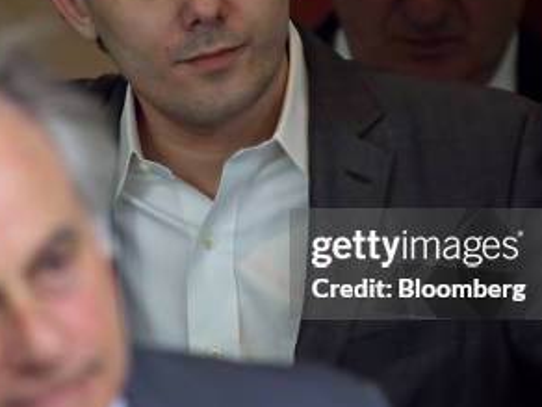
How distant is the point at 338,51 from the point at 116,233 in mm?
1231

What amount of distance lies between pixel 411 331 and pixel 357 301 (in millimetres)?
91

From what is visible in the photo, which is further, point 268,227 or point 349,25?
point 349,25

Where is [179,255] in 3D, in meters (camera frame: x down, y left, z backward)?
(0.06, 0.11, -5.58)

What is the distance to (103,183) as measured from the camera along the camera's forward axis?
4190 millimetres

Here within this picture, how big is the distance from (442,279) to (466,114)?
417mm

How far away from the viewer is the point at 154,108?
5560 millimetres

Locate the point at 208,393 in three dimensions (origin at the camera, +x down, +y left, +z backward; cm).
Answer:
(18, 6, -442)

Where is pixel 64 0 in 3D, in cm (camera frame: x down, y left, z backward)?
(-23, 24, -535)

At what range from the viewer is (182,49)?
5438mm

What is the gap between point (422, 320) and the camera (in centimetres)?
556

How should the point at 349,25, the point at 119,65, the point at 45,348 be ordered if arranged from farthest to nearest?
the point at 349,25 → the point at 119,65 → the point at 45,348

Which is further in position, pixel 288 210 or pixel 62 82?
pixel 288 210

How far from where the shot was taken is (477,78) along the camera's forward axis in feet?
22.3

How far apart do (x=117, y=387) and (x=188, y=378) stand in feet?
0.87

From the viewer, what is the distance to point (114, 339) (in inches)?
163

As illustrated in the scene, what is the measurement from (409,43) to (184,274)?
46.0 inches

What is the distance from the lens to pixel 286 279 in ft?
18.4

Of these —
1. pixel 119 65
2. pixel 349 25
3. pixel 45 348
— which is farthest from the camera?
pixel 349 25

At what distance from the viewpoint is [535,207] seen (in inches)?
227

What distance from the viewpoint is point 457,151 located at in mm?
5872

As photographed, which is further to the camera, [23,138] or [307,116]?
[307,116]

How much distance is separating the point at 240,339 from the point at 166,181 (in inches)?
9.3
